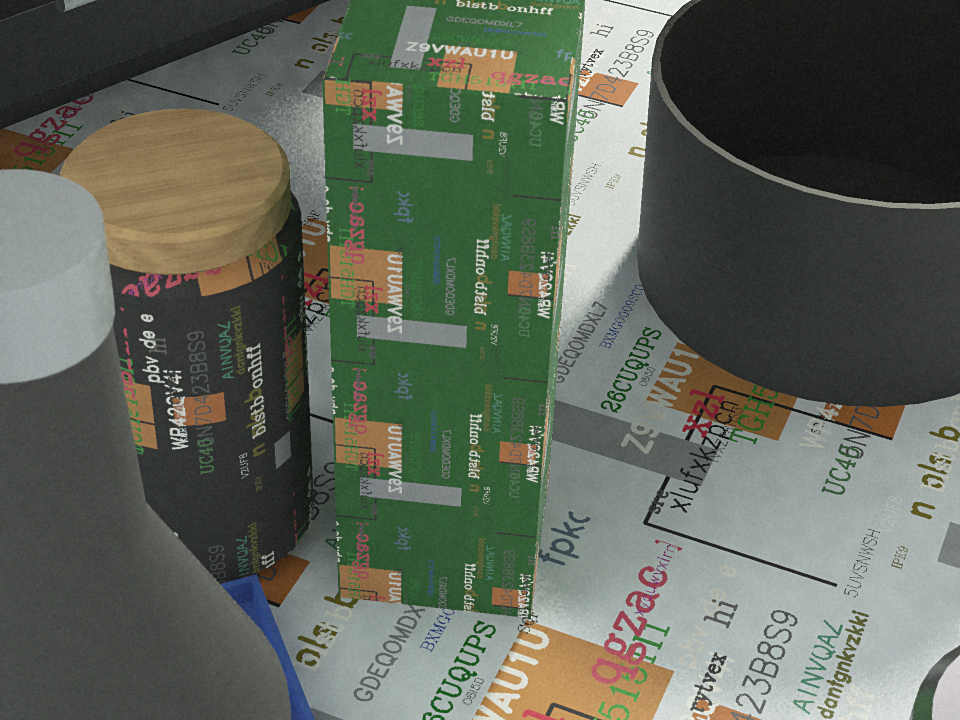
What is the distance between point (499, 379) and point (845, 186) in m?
0.309

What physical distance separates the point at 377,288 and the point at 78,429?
24.8cm

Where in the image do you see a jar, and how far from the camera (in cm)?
(209,327), 53.5 cm

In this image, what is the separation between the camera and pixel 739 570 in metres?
0.626

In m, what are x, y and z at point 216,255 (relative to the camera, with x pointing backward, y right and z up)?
(-0.523, -0.076, 0.030)

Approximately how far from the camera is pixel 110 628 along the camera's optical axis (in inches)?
11.86

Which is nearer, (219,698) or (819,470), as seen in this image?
(219,698)

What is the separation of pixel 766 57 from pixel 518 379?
0.294 meters

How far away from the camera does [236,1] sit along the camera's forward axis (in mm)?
852

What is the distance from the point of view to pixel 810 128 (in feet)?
2.631

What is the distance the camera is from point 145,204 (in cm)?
52.6

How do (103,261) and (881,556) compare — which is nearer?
(103,261)

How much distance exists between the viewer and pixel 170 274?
526mm

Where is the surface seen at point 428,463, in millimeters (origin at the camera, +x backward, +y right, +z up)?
(-565, -16, -32)

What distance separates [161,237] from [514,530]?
0.489 feet

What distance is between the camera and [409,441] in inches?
22.03

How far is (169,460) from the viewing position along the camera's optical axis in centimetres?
56.9

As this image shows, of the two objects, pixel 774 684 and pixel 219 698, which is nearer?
pixel 219 698
